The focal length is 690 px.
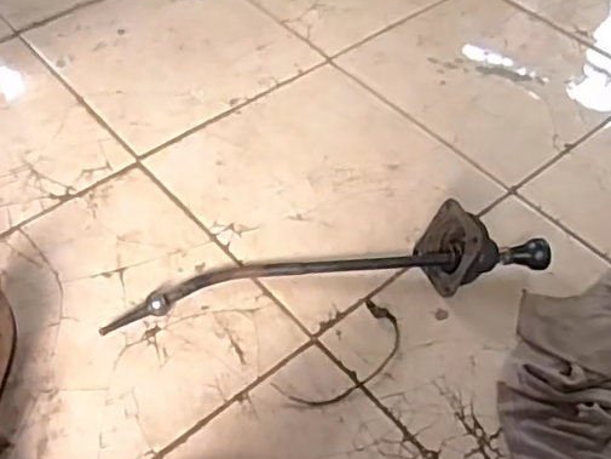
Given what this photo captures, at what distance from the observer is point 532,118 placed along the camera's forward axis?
3.745 feet

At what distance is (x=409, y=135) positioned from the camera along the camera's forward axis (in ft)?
3.652

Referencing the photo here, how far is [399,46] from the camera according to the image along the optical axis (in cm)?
124.1

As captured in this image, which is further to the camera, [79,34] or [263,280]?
[79,34]

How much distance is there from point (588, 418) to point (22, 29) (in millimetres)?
1064

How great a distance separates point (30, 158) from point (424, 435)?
68.3 centimetres

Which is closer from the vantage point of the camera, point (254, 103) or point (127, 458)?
point (127, 458)

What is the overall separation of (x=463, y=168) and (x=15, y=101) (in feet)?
2.347

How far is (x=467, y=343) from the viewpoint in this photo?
0.893 metres

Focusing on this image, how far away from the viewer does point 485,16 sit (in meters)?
1.307

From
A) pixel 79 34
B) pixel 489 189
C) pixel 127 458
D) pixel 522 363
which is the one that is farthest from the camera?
pixel 79 34

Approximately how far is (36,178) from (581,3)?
1.035 meters

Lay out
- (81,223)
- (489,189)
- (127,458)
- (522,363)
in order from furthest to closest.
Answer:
(489,189)
(81,223)
(522,363)
(127,458)

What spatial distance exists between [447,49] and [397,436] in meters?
0.721

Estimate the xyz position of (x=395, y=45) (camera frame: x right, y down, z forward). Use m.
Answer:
(0.157, -0.325, 1.240)

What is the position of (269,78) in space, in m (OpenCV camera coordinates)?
(-0.062, -0.254, 1.166)

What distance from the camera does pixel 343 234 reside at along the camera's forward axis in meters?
0.978

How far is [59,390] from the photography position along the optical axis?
0.805 metres

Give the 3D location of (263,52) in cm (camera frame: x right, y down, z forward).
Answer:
(-7.4, -30.6, 120.2)

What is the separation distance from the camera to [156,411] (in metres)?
0.802

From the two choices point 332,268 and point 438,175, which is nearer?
point 332,268

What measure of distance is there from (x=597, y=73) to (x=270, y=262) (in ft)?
2.256

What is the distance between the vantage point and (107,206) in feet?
3.234
